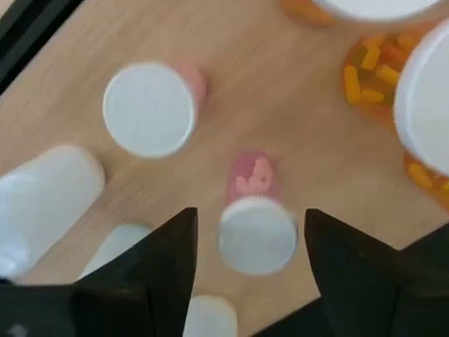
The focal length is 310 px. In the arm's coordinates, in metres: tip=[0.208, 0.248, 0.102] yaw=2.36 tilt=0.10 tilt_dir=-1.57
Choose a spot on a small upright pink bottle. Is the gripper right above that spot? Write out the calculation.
Small upright pink bottle: at (256, 222)
Spot straight below the gripper: (253, 221)
Offset right in the image: about 0.001 m
Offset up in the image: about 0.004 m
Image right, in the arm's axes = (cos(yaw), sin(yaw)) = (cos(2.36), sin(2.36)) = (-0.710, 0.704)
Image up, in the arm's axes = (-sin(yaw), cos(yaw)) = (-0.704, -0.710)
Move = offset right * image right + offset up * image up = 0.001 * (-0.710, 0.704) + 0.004 * (-0.704, -0.710) = (-0.004, -0.002) m
Target = tip + move = (0.208, 0.248) + (-0.004, -0.002) = (0.204, 0.246) m
Length of the move = sqrt((-0.004)^2 + (-0.002)^2) = 0.004 m
Lined up (within 0.02 m)? 0.004 < 0.02, so yes
